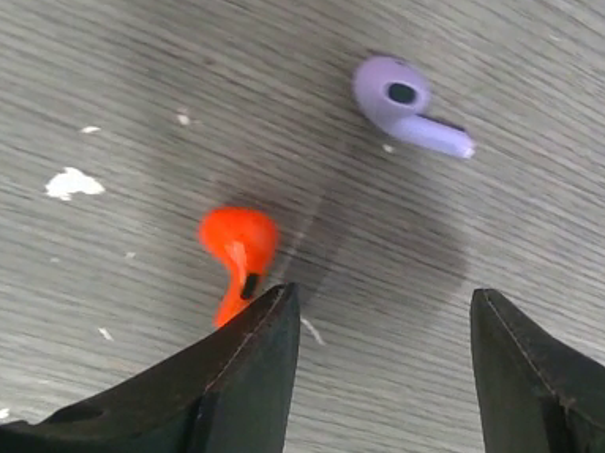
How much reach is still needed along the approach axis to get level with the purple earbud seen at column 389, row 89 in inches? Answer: 0.6
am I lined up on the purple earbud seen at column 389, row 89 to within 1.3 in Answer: no
